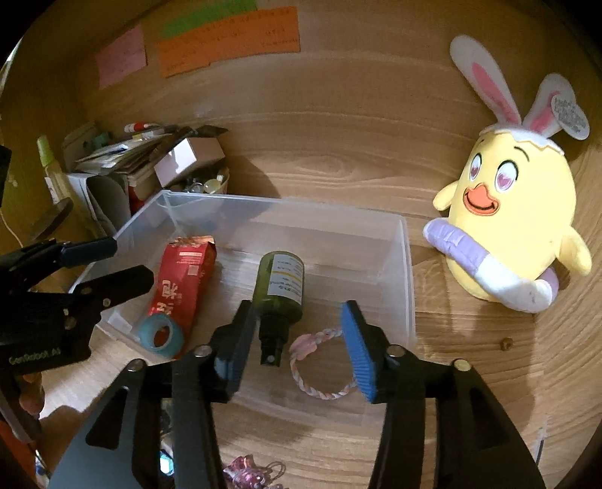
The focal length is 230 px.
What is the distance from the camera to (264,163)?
0.30 meters

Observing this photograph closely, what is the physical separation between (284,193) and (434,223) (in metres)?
0.21

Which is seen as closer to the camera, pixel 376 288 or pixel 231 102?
pixel 376 288

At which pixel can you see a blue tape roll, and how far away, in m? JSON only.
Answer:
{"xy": [160, 334], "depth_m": 0.172}

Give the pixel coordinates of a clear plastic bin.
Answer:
(403, 255)

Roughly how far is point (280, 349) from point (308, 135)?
0.790ft

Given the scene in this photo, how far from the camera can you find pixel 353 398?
0.472ft

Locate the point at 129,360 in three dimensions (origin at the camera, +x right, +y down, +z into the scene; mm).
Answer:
(-164, 108, 163)

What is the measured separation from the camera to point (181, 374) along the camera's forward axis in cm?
6.2

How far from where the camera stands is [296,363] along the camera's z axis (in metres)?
0.17

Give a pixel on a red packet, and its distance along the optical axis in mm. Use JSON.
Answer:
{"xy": [180, 278], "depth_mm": 209}

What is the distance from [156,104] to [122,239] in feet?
0.77

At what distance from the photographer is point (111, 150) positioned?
0.21 m

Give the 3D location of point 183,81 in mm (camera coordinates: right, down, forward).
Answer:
(-159, -237, 234)

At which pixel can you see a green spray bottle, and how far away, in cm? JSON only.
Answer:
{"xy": [280, 286], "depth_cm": 17.2}

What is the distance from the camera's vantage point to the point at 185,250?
0.732 feet

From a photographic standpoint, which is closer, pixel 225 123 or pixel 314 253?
pixel 314 253

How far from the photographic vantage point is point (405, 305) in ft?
0.40

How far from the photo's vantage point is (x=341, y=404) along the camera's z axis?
0.14 meters

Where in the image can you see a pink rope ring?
[320, 361]

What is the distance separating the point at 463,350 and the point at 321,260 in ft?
0.56

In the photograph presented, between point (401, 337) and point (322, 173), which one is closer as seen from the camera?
point (401, 337)
